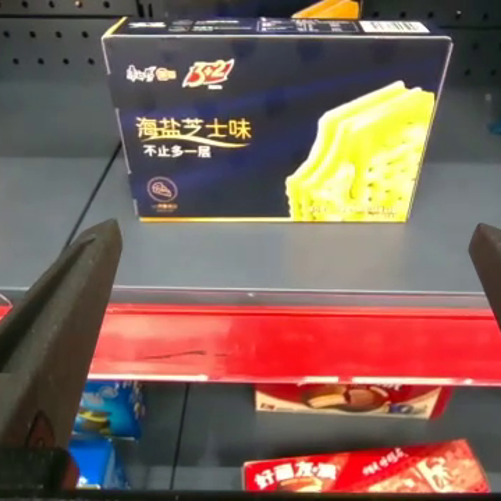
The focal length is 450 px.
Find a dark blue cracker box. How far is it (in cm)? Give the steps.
Location: (276, 125)
Endpoints: (117, 118), (433, 118)
Size in pixels = 433 - 117 = 316 px
Actual size ≈ 16.6 cm
Depth = focal length · actual size / size in pixels = 450 · 16.6 / 316 = 23.6 cm
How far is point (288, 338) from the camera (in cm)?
23.3
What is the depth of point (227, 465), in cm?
59.0
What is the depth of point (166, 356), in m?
0.24
